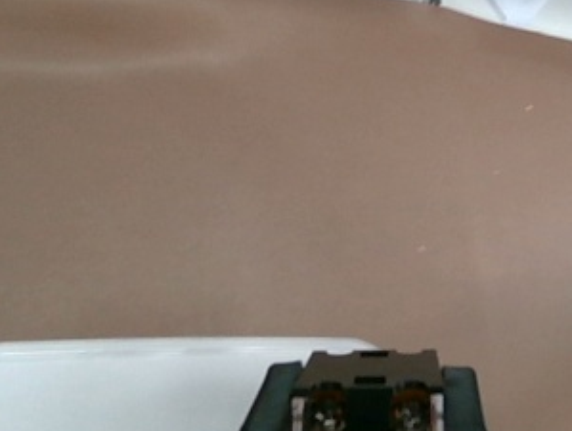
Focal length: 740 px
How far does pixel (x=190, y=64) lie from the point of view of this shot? 25.5 inches.
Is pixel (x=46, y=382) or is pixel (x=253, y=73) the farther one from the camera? Pixel (x=253, y=73).
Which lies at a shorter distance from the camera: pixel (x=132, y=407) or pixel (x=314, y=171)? Pixel (x=132, y=407).
